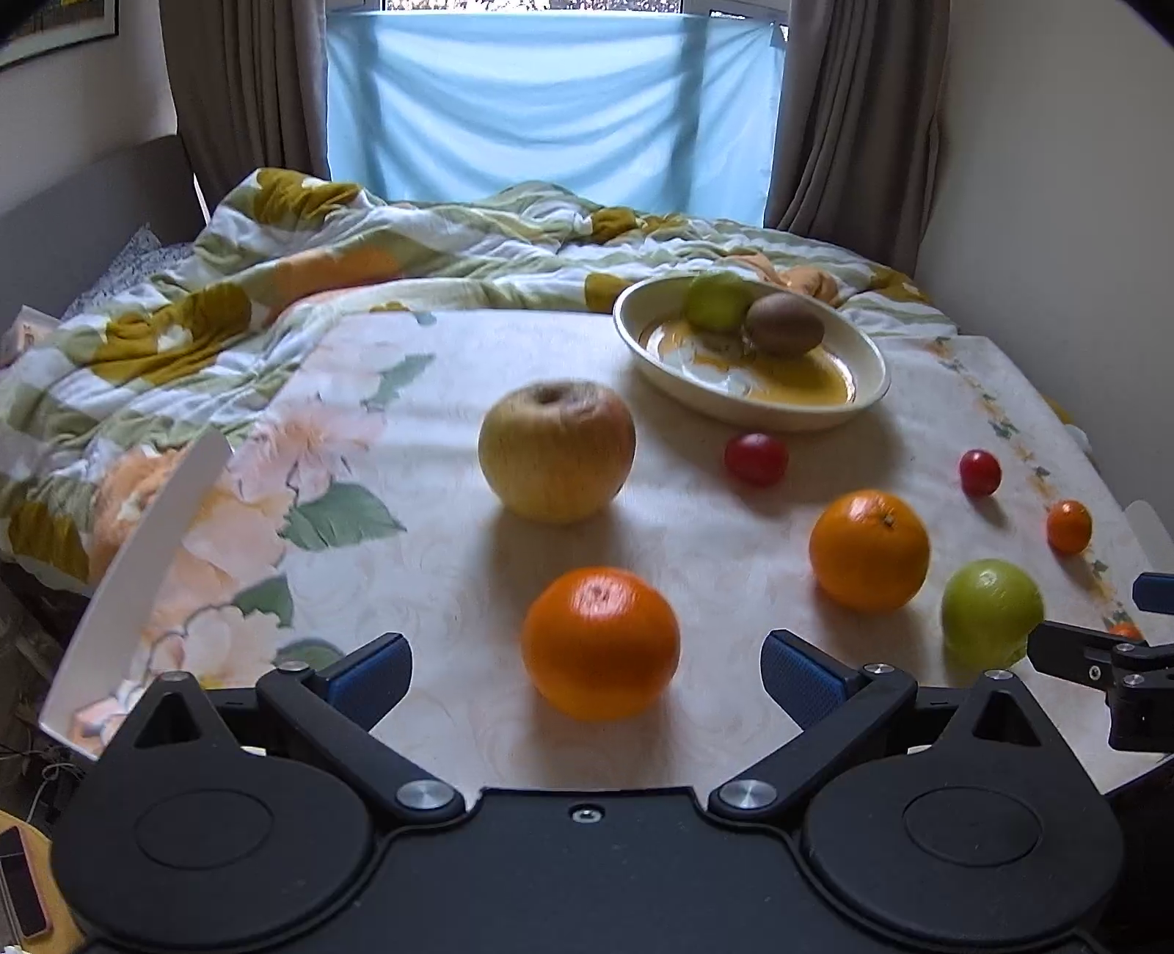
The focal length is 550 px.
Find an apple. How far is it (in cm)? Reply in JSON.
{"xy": [556, 445], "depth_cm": 22.1}
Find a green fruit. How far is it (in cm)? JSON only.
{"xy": [992, 604], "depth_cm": 18.4}
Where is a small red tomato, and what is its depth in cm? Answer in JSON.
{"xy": [980, 472], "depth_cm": 28.0}
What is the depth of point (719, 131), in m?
1.23
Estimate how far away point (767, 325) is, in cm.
35.0
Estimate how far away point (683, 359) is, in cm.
36.2
